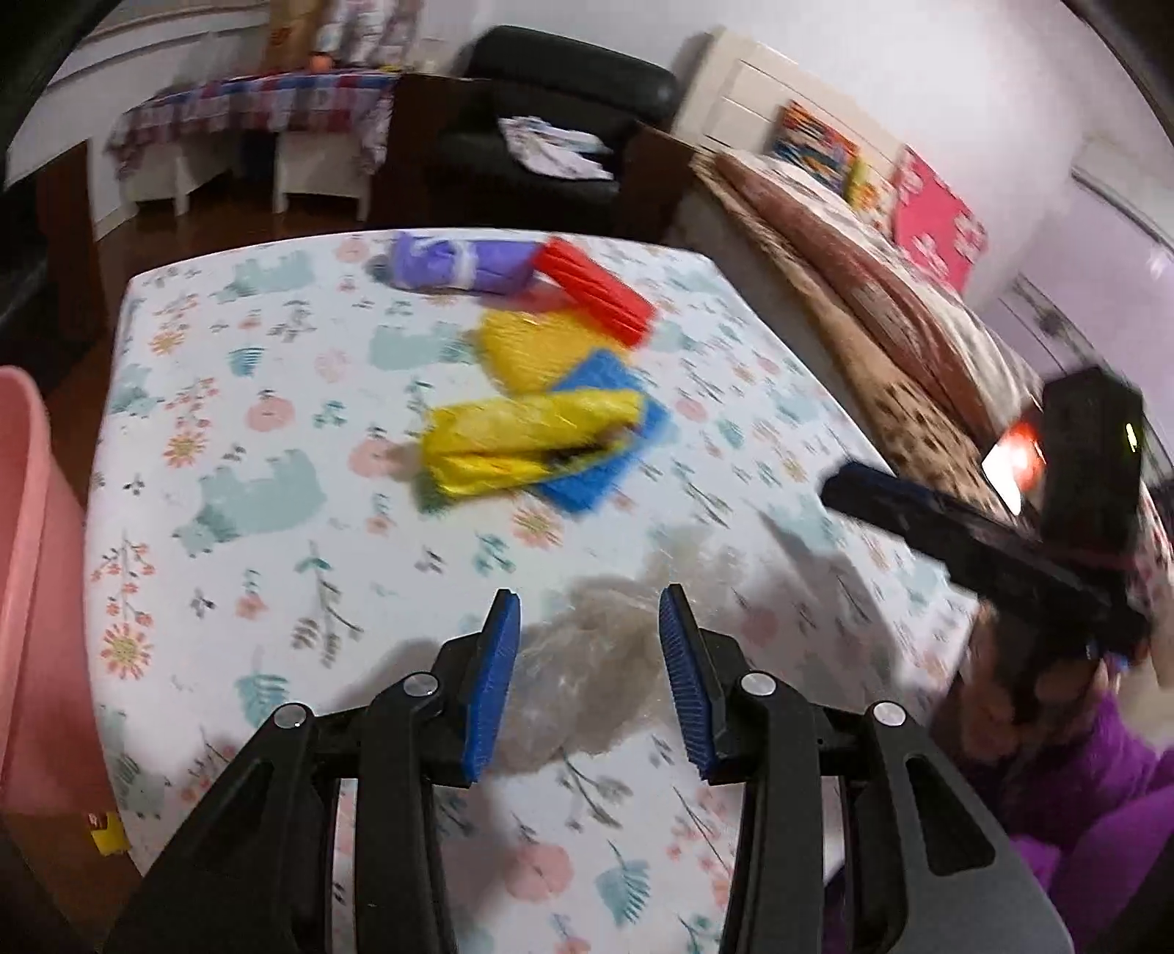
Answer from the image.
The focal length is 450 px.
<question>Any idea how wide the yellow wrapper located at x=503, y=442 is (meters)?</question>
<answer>0.034</answer>
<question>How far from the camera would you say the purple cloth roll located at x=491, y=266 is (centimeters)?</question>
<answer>25.2</answer>
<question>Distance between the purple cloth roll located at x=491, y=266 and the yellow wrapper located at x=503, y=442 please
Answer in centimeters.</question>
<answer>14.6</answer>
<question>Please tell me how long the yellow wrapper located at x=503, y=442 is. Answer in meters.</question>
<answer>0.090</answer>
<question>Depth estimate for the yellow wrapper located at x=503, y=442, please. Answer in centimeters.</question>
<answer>17.1</answer>
